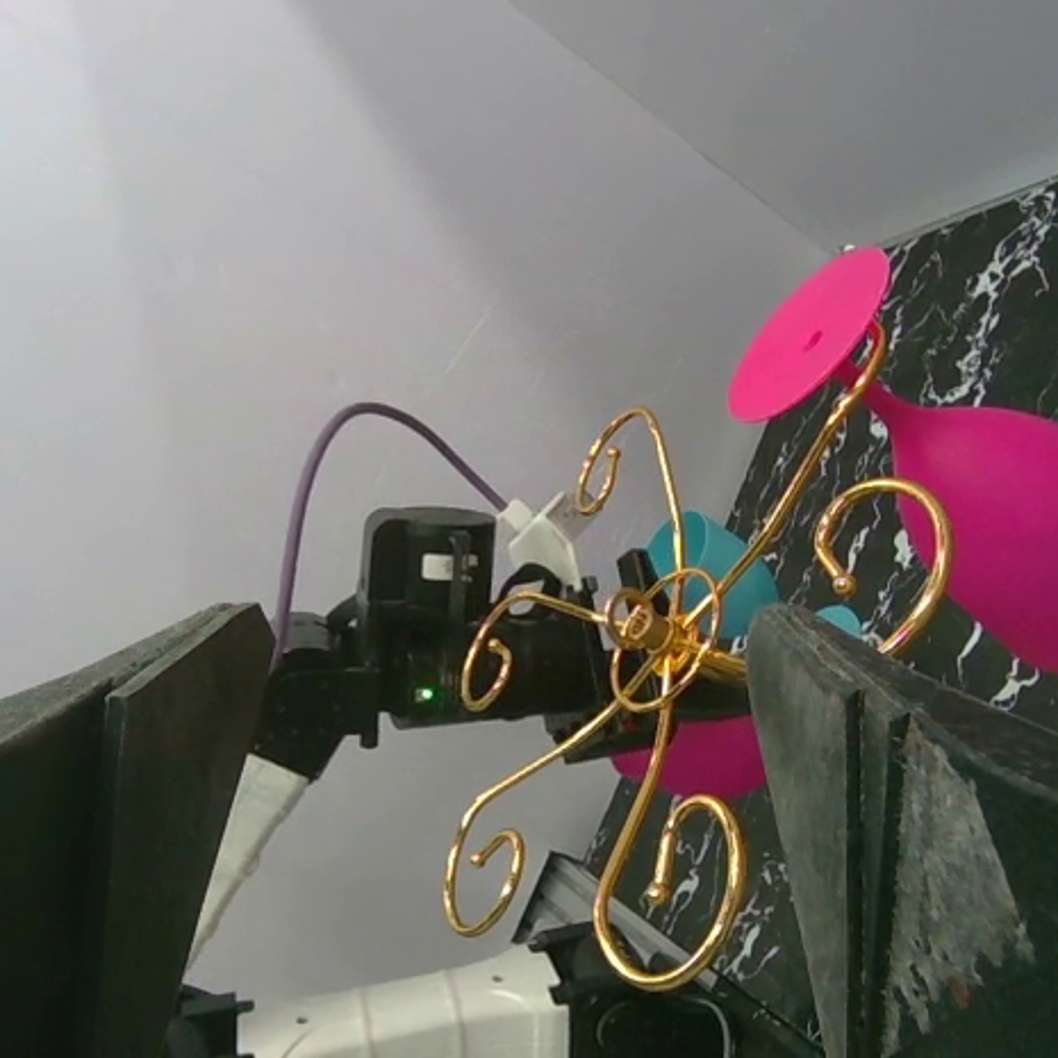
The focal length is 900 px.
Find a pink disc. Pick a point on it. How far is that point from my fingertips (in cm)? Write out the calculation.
Where the fingertips would meet: pixel (499, 621), depth ≈ 14.9 cm
Pink disc: pixel (815, 328), depth ≈ 31.6 cm
Forward = object depth - fingertip depth = 31.6 - 14.9 = 16.7 cm
Right of the fingertips ≈ 10.3 cm
Down from the fingertips ≈ -8.5 cm
Total distance = √(forward² + right² + down²) = √(16.7² + 10.3² + (-8.5)²) = 21.4 cm
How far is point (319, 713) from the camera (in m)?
0.452
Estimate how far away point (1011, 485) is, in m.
0.319
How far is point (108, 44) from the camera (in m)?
0.745
